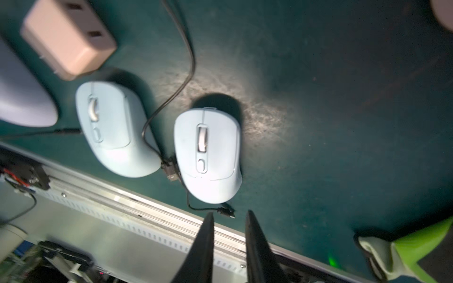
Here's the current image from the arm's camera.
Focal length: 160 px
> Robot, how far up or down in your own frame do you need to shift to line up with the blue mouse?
Up by 0.6 inches
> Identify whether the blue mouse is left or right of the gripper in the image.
Left
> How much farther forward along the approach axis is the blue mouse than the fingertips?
Roughly 1.8 inches
